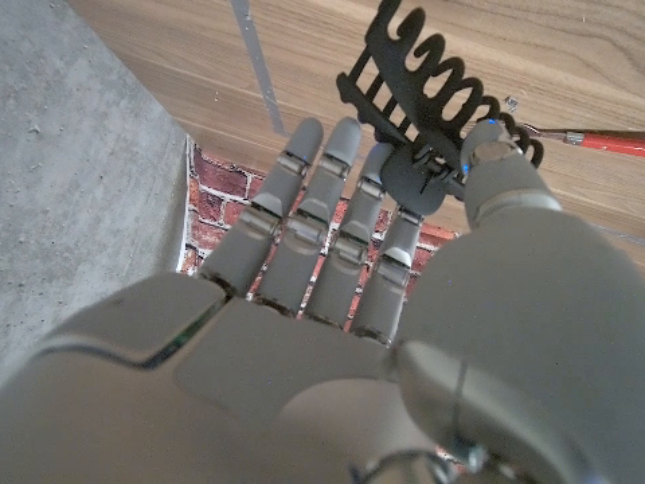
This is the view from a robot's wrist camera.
The distance from the camera to the red handle at <617, 144> is 270 mm.
The scene depth at point <278, 104> is 422 mm.
Measured from the camera, point <161, 202> is 627 mm away.
